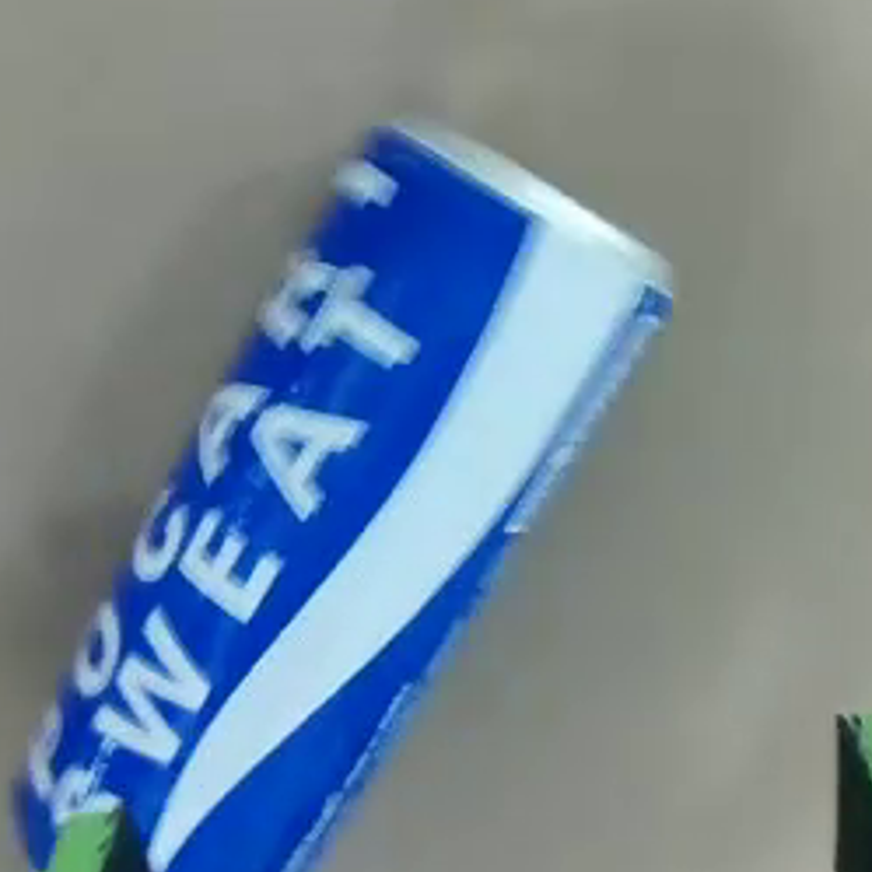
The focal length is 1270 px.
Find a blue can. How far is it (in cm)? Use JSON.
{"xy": [460, 320], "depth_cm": 17.3}
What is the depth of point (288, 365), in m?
0.183
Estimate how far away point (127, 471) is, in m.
0.212
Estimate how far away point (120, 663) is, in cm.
18.8
